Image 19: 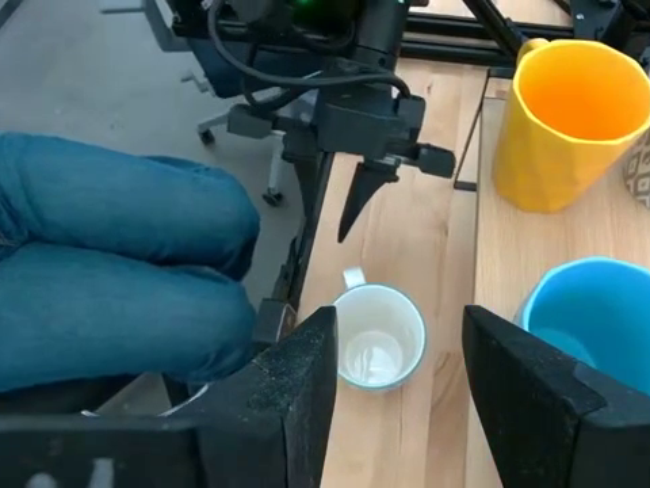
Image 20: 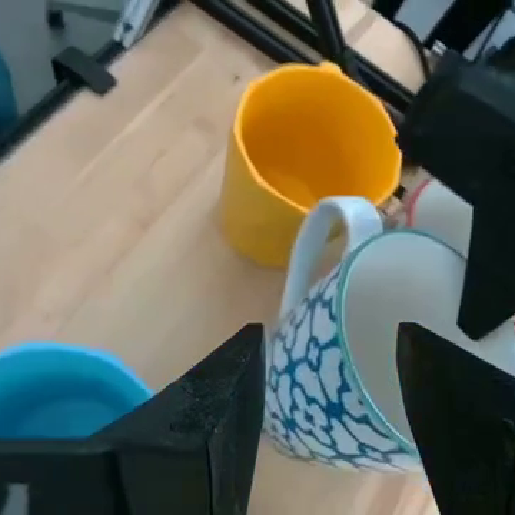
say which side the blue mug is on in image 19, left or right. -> right
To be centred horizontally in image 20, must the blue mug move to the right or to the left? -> right
